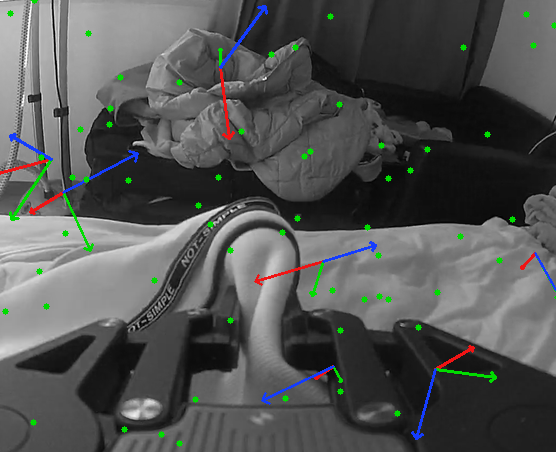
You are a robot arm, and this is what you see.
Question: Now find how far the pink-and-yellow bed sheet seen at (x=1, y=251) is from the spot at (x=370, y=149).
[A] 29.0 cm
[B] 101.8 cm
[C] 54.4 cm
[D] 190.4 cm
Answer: B

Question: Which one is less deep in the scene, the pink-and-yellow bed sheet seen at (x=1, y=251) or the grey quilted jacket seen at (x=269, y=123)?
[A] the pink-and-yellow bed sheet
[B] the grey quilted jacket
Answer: A

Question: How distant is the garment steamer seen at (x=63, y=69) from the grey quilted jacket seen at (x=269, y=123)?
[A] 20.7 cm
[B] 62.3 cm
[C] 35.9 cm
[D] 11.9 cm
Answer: B

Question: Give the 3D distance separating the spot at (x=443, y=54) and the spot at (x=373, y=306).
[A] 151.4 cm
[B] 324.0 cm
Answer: A

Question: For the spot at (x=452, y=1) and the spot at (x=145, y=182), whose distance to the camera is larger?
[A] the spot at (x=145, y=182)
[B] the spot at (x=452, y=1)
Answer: B

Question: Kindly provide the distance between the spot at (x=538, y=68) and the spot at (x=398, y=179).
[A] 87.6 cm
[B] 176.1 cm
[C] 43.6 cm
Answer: A

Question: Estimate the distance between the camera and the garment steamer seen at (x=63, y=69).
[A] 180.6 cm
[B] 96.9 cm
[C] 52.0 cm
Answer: B

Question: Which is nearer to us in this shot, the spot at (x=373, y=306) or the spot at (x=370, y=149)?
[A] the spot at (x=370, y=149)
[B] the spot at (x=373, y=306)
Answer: B

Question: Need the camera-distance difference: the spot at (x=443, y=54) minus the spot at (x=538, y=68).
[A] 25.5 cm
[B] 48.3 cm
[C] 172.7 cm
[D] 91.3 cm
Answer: A

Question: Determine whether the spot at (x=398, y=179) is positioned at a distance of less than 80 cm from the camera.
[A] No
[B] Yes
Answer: A

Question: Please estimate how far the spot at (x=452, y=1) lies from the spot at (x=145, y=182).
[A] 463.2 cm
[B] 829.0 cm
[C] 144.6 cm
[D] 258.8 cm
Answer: C

